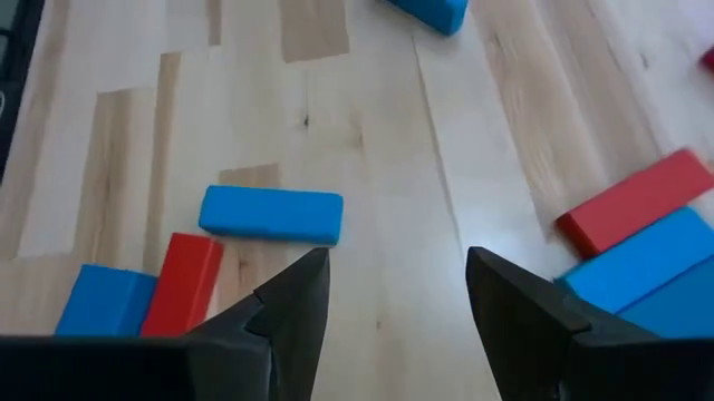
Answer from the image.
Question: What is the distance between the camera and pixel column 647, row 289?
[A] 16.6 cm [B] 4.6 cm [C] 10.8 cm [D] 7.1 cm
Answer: A

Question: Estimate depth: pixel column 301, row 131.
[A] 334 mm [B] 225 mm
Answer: B

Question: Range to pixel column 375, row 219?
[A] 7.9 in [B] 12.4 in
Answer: A

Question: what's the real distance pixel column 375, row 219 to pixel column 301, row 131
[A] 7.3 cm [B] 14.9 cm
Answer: A

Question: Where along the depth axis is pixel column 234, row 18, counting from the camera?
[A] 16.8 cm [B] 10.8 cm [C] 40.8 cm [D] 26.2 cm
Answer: D

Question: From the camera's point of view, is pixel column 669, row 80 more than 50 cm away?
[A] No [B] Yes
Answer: A

